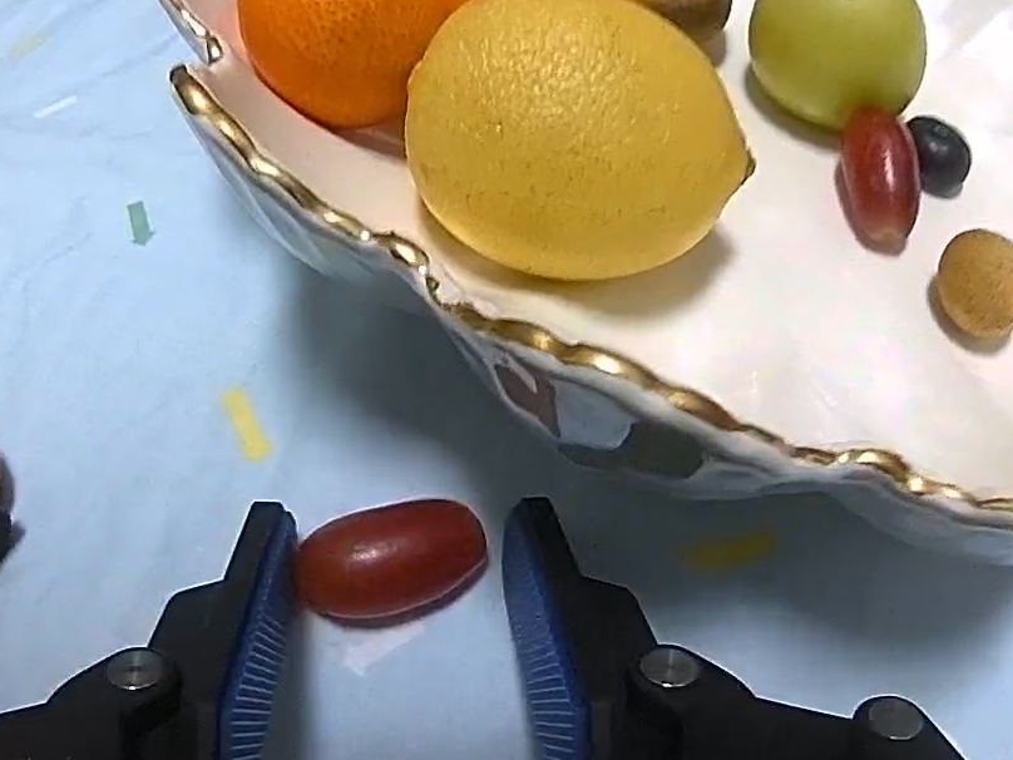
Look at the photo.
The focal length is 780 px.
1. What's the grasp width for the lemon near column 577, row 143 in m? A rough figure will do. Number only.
0.06
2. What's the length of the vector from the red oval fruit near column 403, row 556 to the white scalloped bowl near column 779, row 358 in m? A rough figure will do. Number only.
0.08
